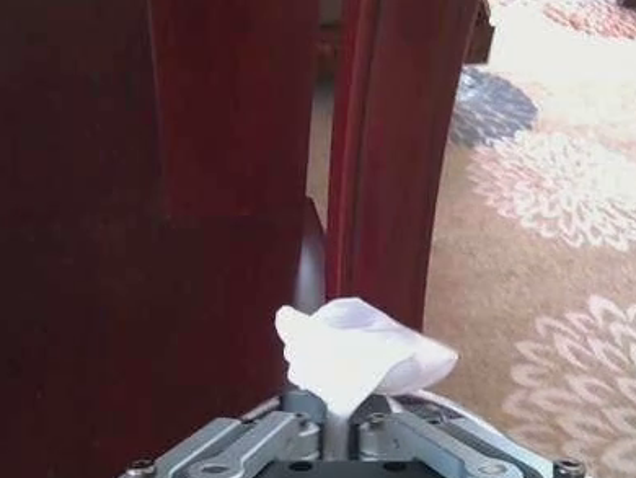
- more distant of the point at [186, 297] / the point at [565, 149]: the point at [565, 149]
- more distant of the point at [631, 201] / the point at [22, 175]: the point at [631, 201]
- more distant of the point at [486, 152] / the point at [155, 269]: the point at [486, 152]
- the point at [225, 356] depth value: 683 millimetres
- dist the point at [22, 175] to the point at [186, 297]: 246 millimetres
